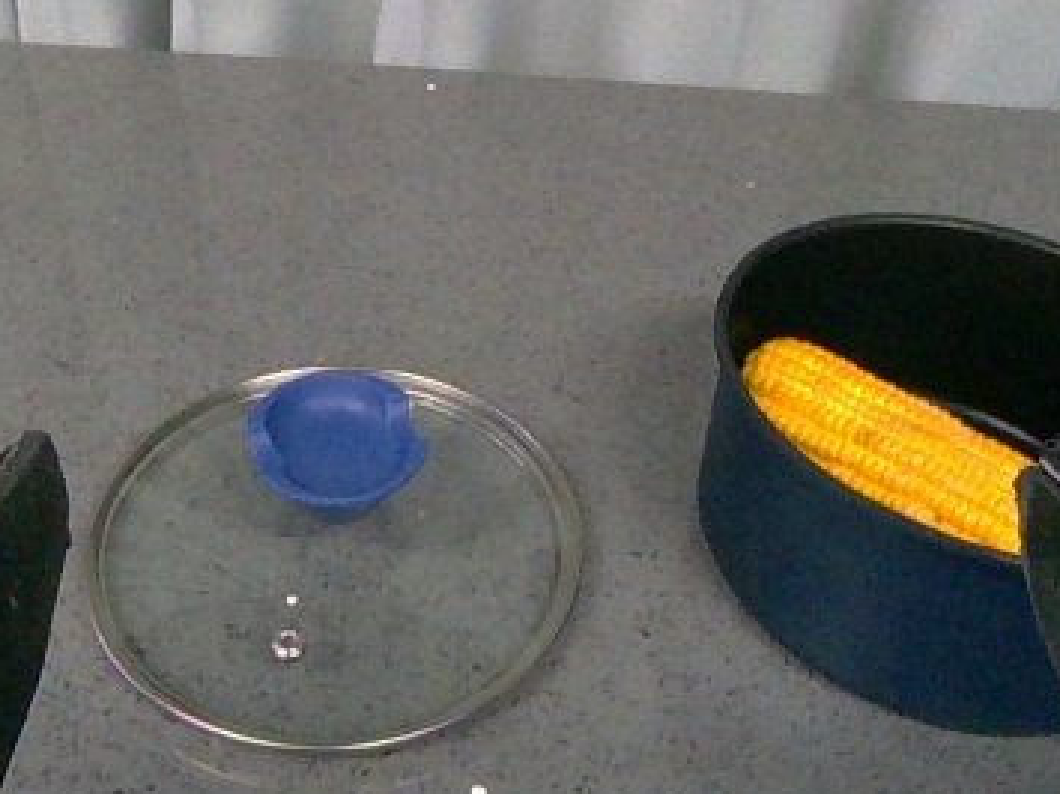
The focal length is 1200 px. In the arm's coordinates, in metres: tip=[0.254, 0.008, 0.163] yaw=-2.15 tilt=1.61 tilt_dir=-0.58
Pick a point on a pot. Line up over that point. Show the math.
Pot: pixel (873, 589)
Going straight down, the gripper lands: below the image
Error right in the image ≈ 0.125 m
Error up in the image ≈ 0.169 m
Image right, in the arm's axes = (cos(yaw), sin(yaw)) = (cos(-2.15), sin(-2.15)) = (-0.547, -0.837)
Image up, in the arm's axes = (-sin(yaw), cos(yaw)) = (0.837, -0.547)
Move = error right × image right + error up × image up = 0.125 × (-0.547, -0.837) + 0.169 × (0.837, -0.547) = (0.073, -0.197) m
Goal = tip + move = (0.254, 0.008) + (0.073, -0.197) = (0.327, -0.189) m
Distance to move = √(0.073² + (-0.197)²) = 0.210 m
Lined up before the move (within 0.02 m)? 0.210 ≥ 0.02, so no
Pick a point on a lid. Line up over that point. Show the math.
Lid: pixel (338, 556)
Going straight down, the gripper lands: below the image
Error right in the image ≈ -0.029 m
Error up in the image ≈ 0.229 m
Image right, in the arm's axes = (cos(yaw), sin(yaw)) = (cos(-2.15), sin(-2.15)) = (-0.547, -0.837)
Image up, in the arm's axes = (-sin(yaw), cos(yaw)) = (0.837, -0.547)
Move = error right × image right + error up × image up = -0.029 × (-0.547, -0.837) + 0.229 × (0.837, -0.547) = (0.208, -0.101) m
Goal = tip + move = (0.254, 0.008) + (0.208, -0.101) = (0.462, -0.093) m
Distance to move = √(0.208² + (-0.101)²) = 0.231 m
Lined up before the move (within 0.02 m)? 0.231 ≥ 0.02, so no
